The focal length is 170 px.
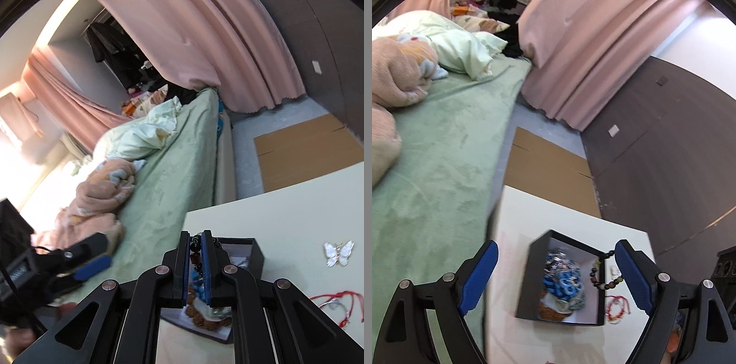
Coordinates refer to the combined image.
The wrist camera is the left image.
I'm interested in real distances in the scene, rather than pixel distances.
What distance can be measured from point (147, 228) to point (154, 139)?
39.8 cm

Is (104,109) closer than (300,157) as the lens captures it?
No

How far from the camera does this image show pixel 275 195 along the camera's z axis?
0.246 m

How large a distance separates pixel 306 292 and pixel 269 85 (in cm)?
148.9

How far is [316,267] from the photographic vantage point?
0.442 ft

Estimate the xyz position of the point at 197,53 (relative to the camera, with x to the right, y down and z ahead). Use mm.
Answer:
(103, -1048, 1103)

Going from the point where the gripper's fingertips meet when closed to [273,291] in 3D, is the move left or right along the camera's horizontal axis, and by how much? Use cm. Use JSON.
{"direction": "right", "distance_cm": 2.9}

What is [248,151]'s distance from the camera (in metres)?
1.119

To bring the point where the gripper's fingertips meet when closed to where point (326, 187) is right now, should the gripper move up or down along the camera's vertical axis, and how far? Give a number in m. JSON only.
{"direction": "up", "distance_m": 0.040}

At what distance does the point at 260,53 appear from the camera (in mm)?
973

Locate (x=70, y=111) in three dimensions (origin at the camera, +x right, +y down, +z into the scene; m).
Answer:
(-1.406, -0.892, 1.697)

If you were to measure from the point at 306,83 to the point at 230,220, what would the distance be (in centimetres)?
150.8

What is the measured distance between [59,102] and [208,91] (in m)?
1.802

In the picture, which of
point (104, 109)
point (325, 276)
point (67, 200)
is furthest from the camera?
point (104, 109)

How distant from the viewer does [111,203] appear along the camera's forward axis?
0.494 m

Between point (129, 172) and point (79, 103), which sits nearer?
point (129, 172)

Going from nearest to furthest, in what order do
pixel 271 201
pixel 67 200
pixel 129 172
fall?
1. pixel 271 201
2. pixel 129 172
3. pixel 67 200

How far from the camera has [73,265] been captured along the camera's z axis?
106 mm

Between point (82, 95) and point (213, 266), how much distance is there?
2159mm

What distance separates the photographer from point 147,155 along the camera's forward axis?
2.514 feet

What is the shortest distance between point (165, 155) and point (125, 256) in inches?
16.22

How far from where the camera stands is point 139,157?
2.468 feet

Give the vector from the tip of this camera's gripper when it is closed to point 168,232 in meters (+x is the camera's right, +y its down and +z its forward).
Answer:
(-0.038, 0.058, 0.214)

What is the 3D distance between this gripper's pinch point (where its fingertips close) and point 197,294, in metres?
0.110

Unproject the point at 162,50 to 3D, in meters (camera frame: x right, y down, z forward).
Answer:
(-0.174, -1.044, 1.073)

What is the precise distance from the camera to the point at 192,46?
3.516 ft
